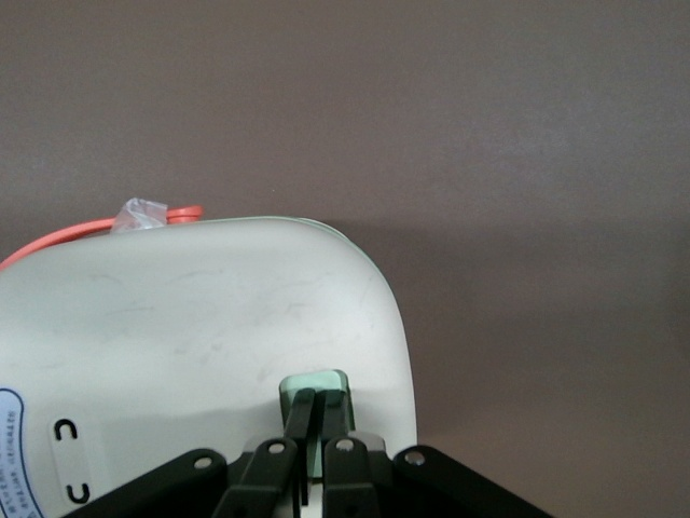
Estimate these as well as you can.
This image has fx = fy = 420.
- Tell me: the small pale green button at 315,384 or the spot at pixel 499,96, which is nearer the camera?
- The small pale green button at 315,384.
- I'd like the distance from the camera to the cream lid at 195,335. No need to be exact.
- 0.15 metres.
- what's the real distance the small pale green button at 315,384 to the cream lid at 195,335
No need to be exact.
- 0.05 metres.
- What's the z-distance of the spot at pixel 556,17 from the camera? No need to be exact.
- 0.32 metres.
